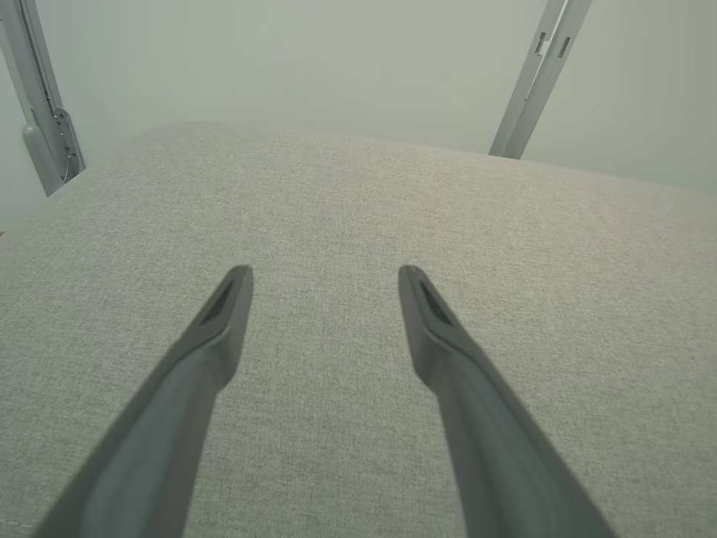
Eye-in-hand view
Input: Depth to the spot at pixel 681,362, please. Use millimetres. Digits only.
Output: 263
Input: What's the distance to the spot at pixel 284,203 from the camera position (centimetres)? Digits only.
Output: 32.1
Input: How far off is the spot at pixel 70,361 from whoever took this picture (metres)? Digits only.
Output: 0.186
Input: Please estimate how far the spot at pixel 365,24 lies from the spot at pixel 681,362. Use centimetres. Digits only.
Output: 67.7
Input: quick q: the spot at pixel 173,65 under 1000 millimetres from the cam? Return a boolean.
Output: true
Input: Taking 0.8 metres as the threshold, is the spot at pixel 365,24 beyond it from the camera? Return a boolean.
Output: false
